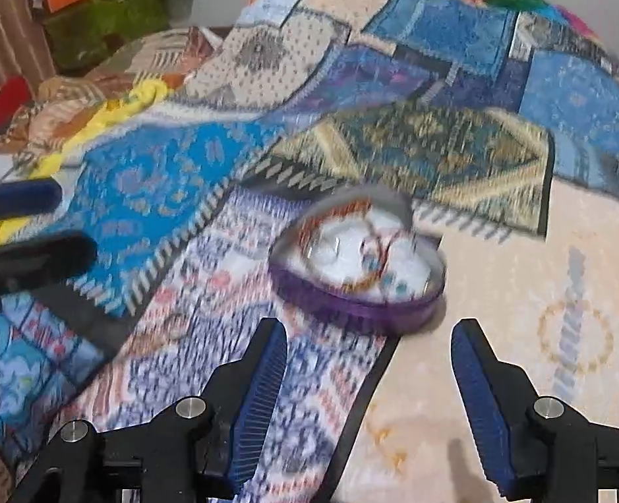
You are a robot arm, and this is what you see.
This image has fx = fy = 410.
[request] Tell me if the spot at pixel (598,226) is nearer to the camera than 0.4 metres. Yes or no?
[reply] Yes
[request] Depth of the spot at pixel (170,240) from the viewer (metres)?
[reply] Looks like 0.30 metres.
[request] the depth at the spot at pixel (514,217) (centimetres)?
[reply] Looks like 28 centimetres.
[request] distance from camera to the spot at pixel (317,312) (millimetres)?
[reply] Roughly 229 millimetres.
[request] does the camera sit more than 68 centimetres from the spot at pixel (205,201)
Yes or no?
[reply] No
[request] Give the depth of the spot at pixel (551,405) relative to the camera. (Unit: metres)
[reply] I'd say 0.07 metres.
